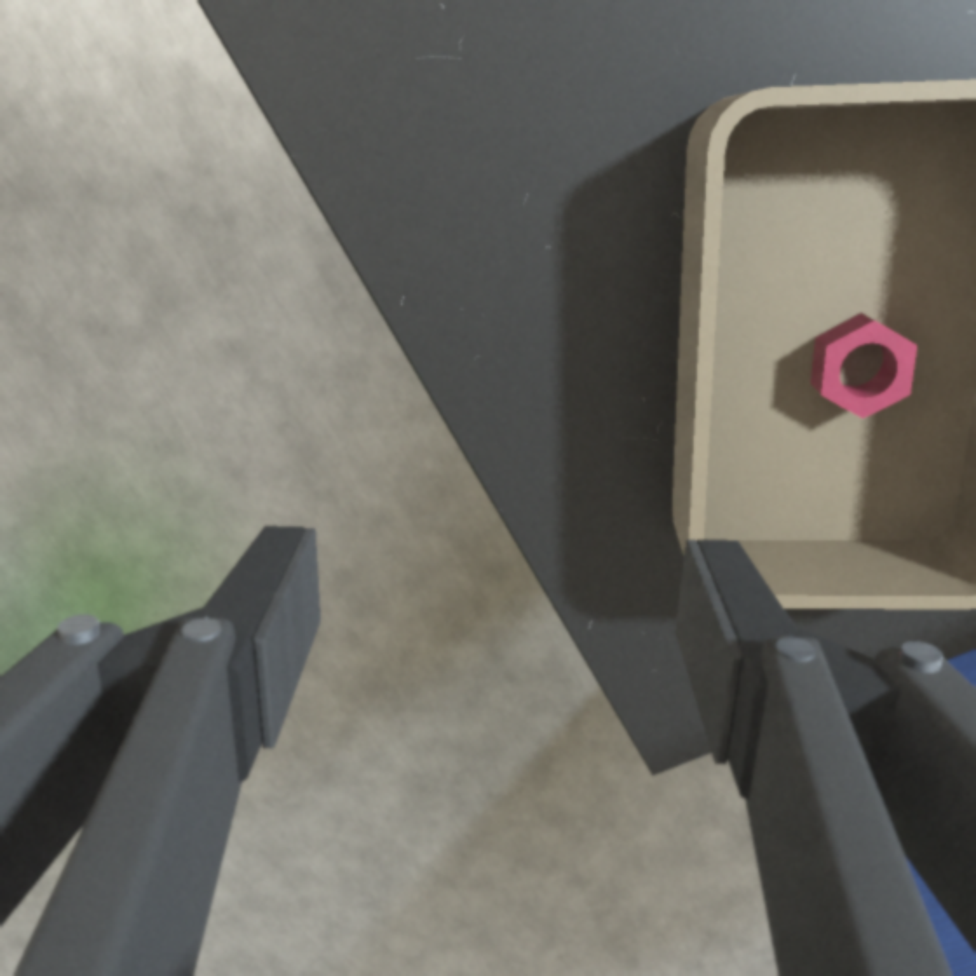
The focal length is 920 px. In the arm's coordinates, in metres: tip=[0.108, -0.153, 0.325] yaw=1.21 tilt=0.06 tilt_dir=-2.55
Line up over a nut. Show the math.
Nut: at (881, 384)
Where the gripper would land: (540, 288)
Gap right in the picture ≈ 0.156 m
Gap up in the picture ≈ -0.035 m
Picture right, in the arm's axes = (cos(yaw), sin(yaw)) = (cos(1.21), sin(1.21)) = (0.353, 0.936)
Picture up, in the arm's axes = (-sin(yaw), cos(yaw)) = (-0.936, 0.353)
Move = gap right × picture right + gap up × picture up = 0.156 × (0.353, 0.936) + (-0.035) × (-0.936, 0.353) = (0.088, 0.134) m
Goal = tip + move = (0.108, -0.153) + (0.088, 0.134) = (0.196, -0.019) m
Distance to move = √(0.088² + 0.134²) = 0.160 m
Lined up to begin with (within 0.02 m)? 0.160 ≥ 0.02, so no
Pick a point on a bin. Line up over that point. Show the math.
Bin: at (799, 276)
Where the gripper would land: (540, 288)
Gap right in the picture ≈ 0.116 m
Gap up in the picture ≈ 0.011 m
Picture right, in the arm's axes = (cos(yaw), sin(yaw)) = (cos(1.21), sin(1.21)) = (0.353, 0.936)
Picture up, in the arm's axes = (-sin(yaw), cos(yaw)) = (-0.936, 0.353)
Move = gap right × picture right + gap up × picture up = 0.116 × (0.353, 0.936) + 0.011 × (-0.936, 0.353) = (0.031, 0.112) m
Goal = tip + move = (0.108, -0.153) + (0.031, 0.112) = (0.139, -0.041) m
Distance to move = √(0.031² + 0.112²) = 0.116 m
Lined up to begin with (within 0.02 m)? 0.116 ≥ 0.02, so no
